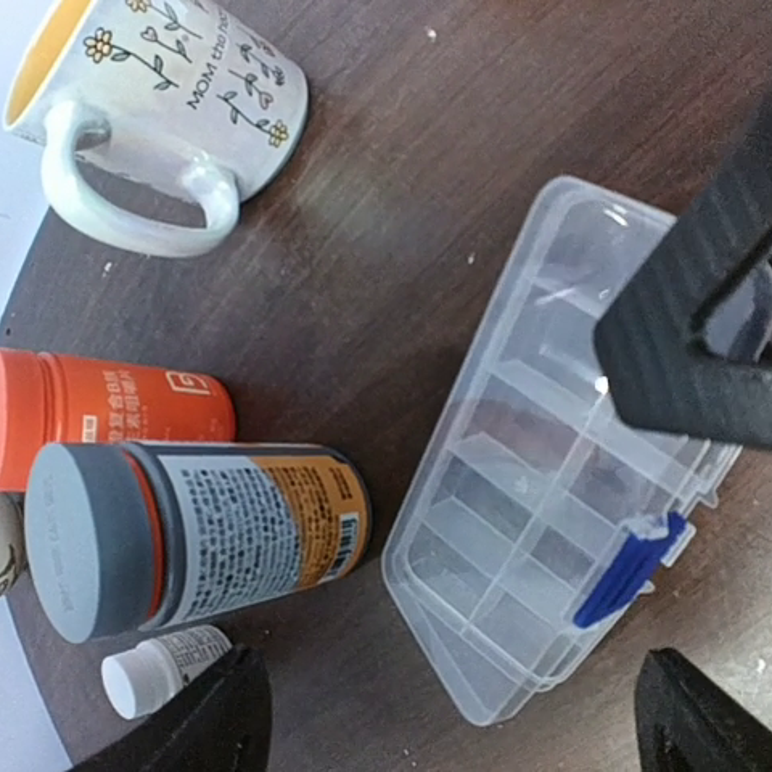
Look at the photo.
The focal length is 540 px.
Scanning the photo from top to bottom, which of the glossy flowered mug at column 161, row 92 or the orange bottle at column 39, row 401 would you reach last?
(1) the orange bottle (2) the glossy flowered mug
(1)
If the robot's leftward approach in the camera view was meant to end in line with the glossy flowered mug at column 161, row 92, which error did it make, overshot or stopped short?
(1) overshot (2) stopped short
(2)
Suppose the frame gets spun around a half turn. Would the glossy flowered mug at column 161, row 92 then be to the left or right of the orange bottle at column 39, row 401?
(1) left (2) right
(1)
